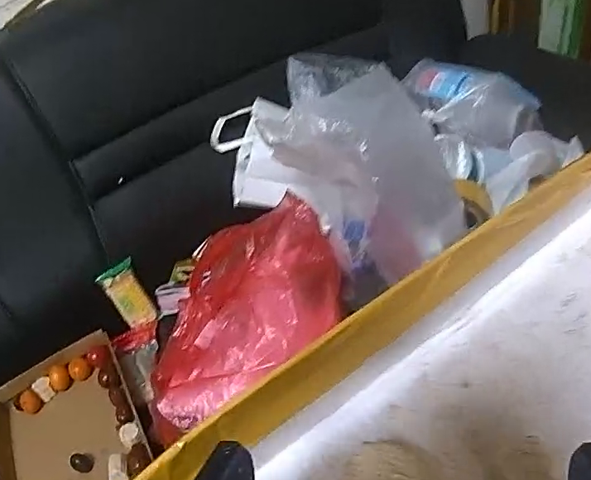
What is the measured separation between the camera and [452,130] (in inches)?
29.16

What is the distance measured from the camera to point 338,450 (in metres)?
0.17

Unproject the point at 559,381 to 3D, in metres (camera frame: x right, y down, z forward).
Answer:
(0.103, 0.055, 0.176)

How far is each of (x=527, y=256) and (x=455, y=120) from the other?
0.57 m

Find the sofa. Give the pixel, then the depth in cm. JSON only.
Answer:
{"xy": [2, 150], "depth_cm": 64.2}

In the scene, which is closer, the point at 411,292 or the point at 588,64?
the point at 411,292

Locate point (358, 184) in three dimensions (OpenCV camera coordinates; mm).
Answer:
(63, -56, 515)

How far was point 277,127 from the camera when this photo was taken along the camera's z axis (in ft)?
1.74

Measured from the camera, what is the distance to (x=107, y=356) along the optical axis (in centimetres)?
65.3

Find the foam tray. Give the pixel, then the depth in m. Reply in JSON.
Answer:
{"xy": [582, 282], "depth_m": 0.212}

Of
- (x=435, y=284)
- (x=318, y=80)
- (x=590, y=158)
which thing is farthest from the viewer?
(x=318, y=80)

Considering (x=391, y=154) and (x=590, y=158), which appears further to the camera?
(x=391, y=154)

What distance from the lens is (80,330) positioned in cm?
72.0

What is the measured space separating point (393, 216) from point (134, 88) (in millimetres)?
461

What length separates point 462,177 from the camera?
71.5 cm

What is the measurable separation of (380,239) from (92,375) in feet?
1.41

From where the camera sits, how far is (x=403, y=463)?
16.2 cm

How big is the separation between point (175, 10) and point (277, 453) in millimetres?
754

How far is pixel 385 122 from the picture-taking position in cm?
53.9
